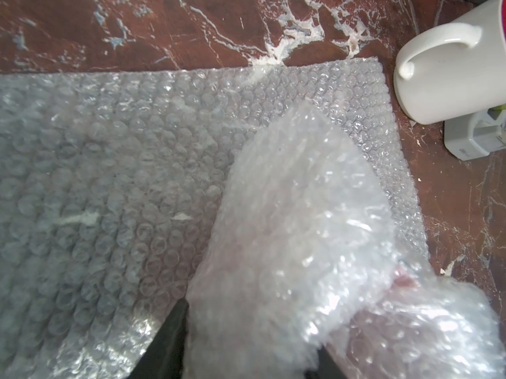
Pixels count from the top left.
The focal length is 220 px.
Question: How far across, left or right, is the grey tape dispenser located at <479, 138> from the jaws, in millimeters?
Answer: About 282 mm right, I think.

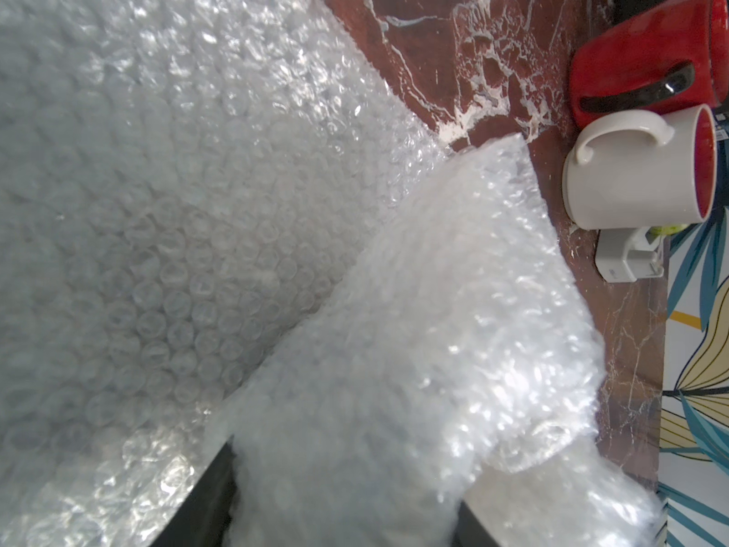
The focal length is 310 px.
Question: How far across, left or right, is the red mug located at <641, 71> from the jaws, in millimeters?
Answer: About 255 mm right, I think.

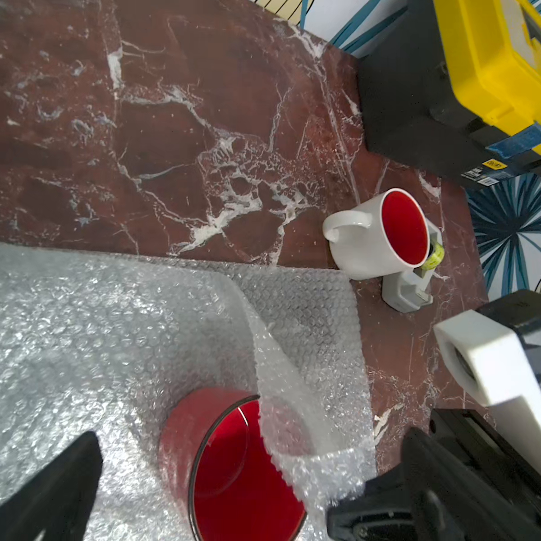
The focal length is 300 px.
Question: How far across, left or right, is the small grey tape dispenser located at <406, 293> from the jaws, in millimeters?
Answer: About 202 mm right, I think.

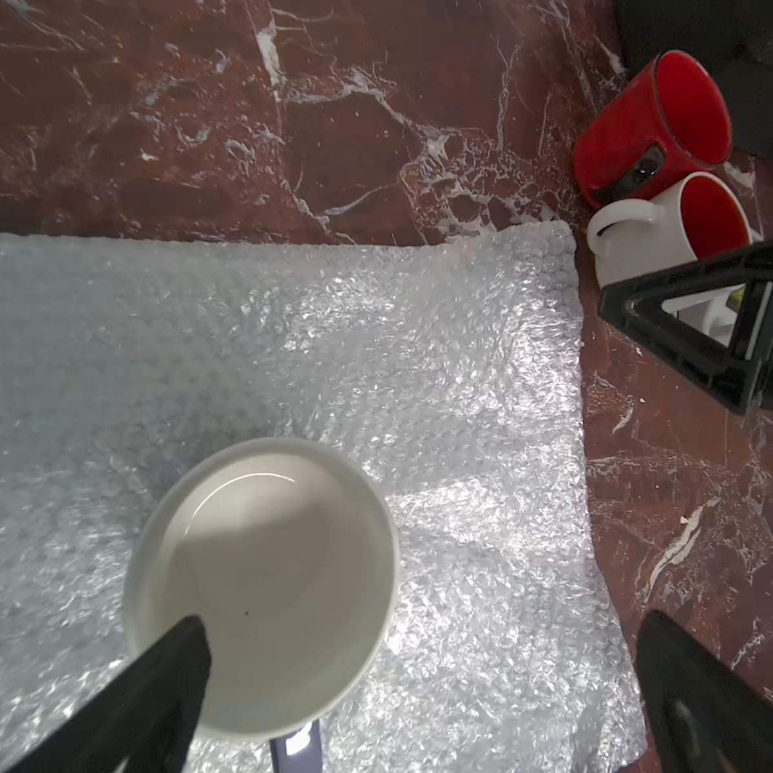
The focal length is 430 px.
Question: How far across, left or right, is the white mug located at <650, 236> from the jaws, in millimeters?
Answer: About 166 mm right, I think.

